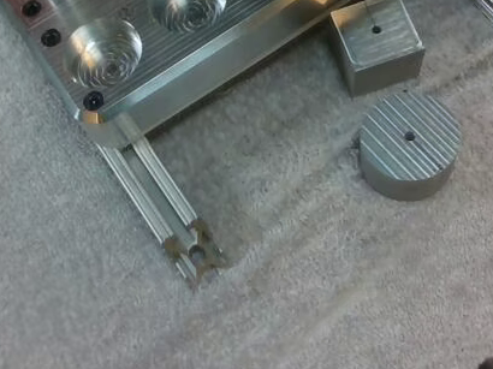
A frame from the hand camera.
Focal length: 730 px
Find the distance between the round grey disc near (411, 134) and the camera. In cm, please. About 37 cm.
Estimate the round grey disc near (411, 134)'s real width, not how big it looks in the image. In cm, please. About 5 cm.
